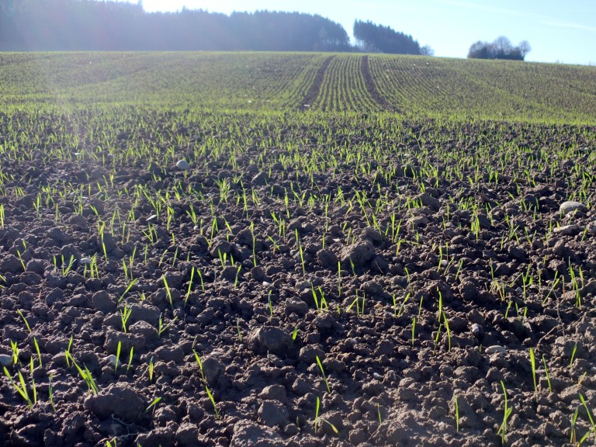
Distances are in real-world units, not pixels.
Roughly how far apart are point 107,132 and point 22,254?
502 centimetres

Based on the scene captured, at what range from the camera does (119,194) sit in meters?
4.71

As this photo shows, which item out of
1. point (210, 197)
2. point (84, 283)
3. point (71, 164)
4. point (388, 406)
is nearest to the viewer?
point (388, 406)

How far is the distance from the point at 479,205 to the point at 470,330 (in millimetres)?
2244

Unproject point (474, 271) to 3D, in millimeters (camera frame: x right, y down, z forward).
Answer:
(1173, 317, 3346)

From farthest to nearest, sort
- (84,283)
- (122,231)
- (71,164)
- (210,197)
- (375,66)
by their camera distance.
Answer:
1. (375,66)
2. (71,164)
3. (210,197)
4. (122,231)
5. (84,283)

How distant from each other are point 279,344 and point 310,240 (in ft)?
4.45

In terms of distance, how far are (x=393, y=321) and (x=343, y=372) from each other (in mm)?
523

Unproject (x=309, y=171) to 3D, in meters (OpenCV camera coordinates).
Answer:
(0.13, -0.58, 5.60)

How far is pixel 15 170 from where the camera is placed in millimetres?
5402

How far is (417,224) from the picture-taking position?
4027 mm

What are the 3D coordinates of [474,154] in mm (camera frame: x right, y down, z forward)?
(2421, -942, 6906)

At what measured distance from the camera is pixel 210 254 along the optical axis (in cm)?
359

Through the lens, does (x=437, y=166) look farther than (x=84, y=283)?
Yes

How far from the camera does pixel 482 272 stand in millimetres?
3320

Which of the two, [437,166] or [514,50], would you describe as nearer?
[437,166]

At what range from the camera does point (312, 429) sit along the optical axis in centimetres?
205

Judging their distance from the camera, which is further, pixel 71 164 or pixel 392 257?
pixel 71 164

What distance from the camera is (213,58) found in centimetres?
3247

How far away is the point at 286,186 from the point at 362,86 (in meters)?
17.5

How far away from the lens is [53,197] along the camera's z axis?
4.59 m

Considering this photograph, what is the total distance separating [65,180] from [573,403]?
4.83 metres

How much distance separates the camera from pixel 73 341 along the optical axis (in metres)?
2.53
